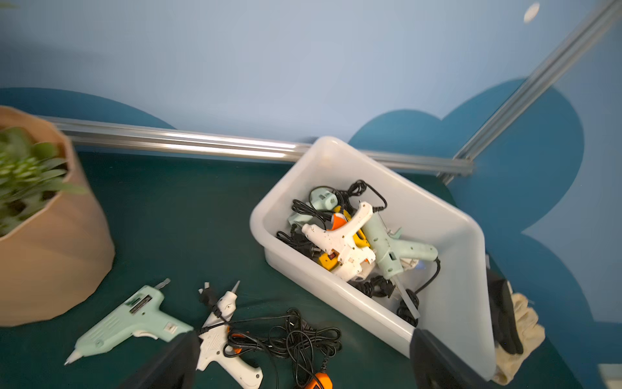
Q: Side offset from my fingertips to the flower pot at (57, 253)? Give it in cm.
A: left 24.7 cm
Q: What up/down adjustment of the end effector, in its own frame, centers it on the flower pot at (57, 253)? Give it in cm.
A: down 4.4 cm
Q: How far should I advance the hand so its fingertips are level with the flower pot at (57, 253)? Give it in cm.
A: approximately 11.2 cm
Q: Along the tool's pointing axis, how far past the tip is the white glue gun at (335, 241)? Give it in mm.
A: approximately 253 mm
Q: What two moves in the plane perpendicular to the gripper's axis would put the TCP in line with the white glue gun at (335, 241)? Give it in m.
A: right 0.050 m, down 0.129 m
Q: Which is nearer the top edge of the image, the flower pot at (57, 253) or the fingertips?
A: the flower pot at (57, 253)
